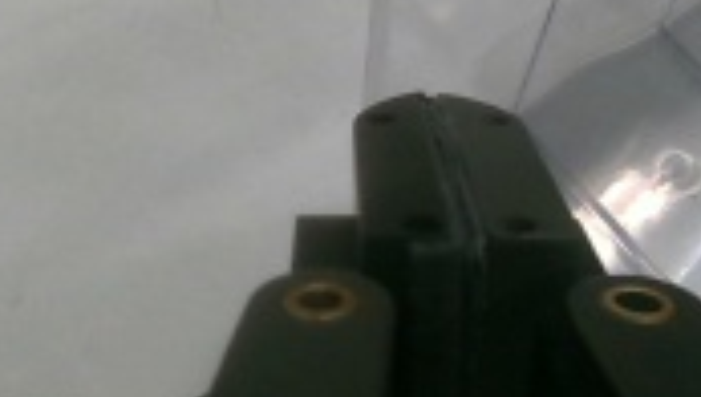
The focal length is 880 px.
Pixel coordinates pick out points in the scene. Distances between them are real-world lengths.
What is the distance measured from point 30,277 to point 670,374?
0.387 feet

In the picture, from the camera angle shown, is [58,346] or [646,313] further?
[58,346]

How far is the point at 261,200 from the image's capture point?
0.165 metres

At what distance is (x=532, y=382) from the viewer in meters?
0.088

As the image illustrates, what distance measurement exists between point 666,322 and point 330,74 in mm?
113

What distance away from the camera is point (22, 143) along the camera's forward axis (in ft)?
0.555

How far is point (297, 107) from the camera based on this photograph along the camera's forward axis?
0.176 metres

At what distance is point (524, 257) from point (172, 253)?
8.7 centimetres

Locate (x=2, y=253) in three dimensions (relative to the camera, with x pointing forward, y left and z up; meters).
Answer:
(0.157, 0.062, -0.010)

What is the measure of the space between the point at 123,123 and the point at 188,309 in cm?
4.2

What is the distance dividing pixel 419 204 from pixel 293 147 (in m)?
0.079

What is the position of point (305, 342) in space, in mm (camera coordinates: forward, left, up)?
(75, 4, -12)

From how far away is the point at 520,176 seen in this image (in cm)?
10.1

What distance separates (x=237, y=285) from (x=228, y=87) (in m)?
0.044

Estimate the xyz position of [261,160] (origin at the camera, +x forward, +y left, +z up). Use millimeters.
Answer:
(170, 17, 7)

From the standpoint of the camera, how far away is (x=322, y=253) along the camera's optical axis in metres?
0.096

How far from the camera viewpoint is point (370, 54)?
0.604 feet

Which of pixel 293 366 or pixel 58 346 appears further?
pixel 58 346

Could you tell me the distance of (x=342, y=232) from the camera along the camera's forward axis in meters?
0.098

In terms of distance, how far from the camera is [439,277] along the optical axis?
87 millimetres
